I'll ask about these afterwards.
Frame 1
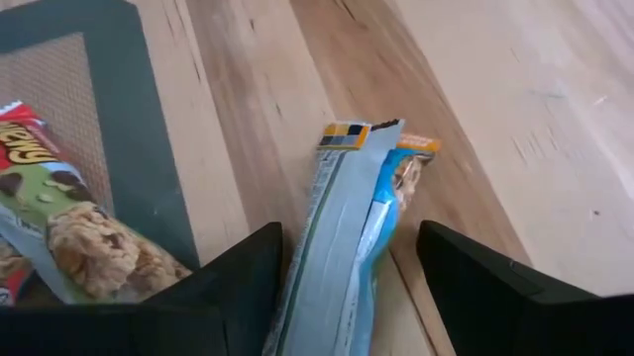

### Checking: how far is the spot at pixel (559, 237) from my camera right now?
~0.110 m.

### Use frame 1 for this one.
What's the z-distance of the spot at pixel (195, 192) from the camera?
~0.120 m.

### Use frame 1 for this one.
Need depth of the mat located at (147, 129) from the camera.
~0.128 m.

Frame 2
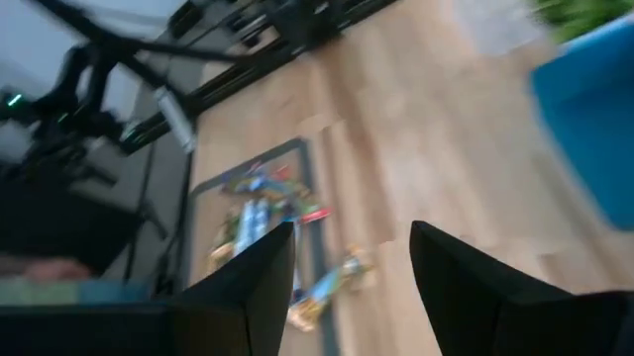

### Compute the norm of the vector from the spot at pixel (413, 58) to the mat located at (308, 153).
~0.239 m.

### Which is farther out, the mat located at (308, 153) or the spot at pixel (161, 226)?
The spot at pixel (161, 226).

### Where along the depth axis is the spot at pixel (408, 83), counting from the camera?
~0.517 m.

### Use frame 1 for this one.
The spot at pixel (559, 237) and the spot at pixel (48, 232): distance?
~0.161 m.

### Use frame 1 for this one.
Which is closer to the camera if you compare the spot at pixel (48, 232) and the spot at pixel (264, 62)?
The spot at pixel (48, 232).

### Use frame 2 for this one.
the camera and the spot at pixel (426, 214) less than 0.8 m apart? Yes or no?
Yes.

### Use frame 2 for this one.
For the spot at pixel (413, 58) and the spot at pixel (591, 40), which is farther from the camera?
The spot at pixel (413, 58).

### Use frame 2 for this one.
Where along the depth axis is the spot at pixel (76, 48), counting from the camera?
~0.862 m.

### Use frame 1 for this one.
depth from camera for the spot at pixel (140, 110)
~0.130 m.

